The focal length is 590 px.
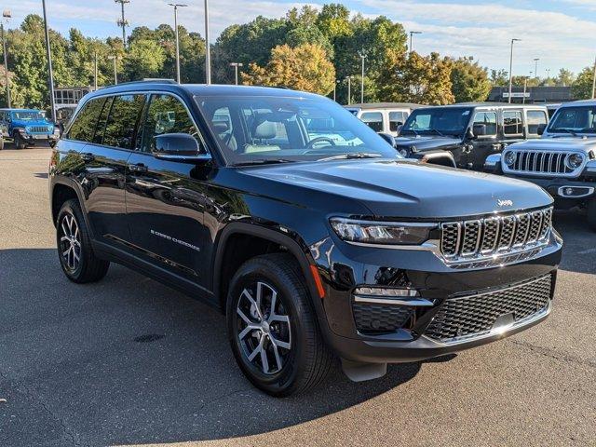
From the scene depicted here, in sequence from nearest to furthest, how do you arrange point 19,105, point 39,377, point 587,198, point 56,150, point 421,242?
1. point 421,242
2. point 39,377
3. point 56,150
4. point 587,198
5. point 19,105

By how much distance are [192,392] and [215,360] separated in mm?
464

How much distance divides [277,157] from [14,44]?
72.8m

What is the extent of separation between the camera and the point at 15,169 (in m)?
18.0

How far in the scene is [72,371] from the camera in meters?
3.89

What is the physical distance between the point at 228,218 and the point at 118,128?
1.98 metres

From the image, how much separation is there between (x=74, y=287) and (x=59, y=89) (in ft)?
206

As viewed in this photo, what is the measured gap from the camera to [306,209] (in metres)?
3.18

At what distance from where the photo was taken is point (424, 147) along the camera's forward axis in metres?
10.9

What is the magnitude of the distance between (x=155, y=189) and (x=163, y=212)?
0.67 ft

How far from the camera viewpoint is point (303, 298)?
3.20 m

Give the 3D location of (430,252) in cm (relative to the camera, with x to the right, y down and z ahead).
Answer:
(67, 15, 300)

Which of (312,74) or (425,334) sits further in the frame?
(312,74)

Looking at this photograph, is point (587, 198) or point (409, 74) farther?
point (409, 74)

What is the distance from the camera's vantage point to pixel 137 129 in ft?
15.7

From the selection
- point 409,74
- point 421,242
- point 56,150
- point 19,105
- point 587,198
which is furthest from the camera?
point 19,105

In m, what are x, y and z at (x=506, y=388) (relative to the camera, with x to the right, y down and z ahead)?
(1.27, 1.01, 3.62)

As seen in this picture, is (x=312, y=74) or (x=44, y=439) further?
(x=312, y=74)

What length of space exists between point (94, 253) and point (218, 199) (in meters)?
2.25

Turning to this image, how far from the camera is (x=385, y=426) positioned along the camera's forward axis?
3191 millimetres

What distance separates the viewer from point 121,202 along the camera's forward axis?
4.84m

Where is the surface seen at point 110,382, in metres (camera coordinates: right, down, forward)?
(-1.18, 0.99, 3.72)

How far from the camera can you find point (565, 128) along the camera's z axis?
33.2ft
